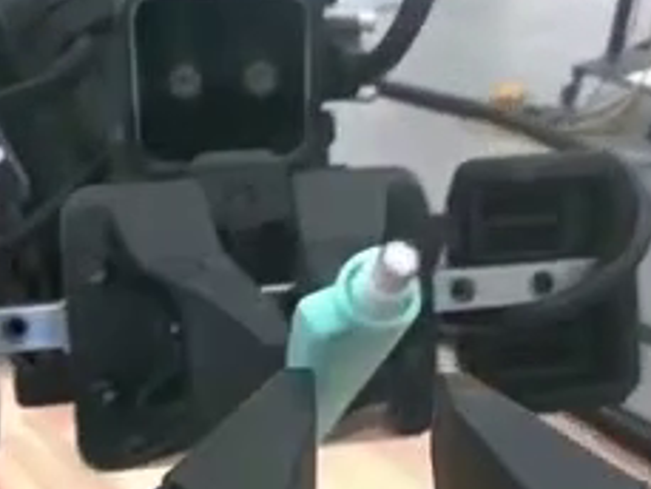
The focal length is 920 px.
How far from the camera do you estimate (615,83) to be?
3523 millimetres

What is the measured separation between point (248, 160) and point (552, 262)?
7.7 centimetres

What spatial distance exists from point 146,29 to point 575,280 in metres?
0.118

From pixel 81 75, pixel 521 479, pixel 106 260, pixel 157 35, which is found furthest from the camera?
pixel 81 75

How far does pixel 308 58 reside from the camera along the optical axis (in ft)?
0.742

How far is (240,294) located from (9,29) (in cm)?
16.4

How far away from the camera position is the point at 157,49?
0.712 ft

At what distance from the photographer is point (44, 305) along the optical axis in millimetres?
198

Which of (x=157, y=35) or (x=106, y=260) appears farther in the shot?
(x=157, y=35)

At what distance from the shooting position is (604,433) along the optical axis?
0.638 meters

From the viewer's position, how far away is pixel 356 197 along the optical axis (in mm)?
196

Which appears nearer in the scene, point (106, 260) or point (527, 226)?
point (106, 260)

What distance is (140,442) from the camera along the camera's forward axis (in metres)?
0.183

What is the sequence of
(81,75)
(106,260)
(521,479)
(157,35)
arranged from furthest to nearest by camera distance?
(81,75)
(157,35)
(106,260)
(521,479)

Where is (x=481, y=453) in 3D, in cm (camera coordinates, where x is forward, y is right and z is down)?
(8.6, 1.4, 1.9)

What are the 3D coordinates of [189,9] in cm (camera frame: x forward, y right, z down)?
(21.5, -3.2, -5.5)

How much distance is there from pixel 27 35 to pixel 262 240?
124 millimetres

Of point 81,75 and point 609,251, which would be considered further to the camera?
point 81,75

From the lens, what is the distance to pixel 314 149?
0.772 feet

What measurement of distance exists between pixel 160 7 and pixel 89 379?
0.088 m

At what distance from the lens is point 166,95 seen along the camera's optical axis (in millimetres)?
221

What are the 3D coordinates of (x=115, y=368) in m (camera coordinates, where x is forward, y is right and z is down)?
(0.184, -0.042, 0.025)

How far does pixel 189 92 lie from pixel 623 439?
0.498m
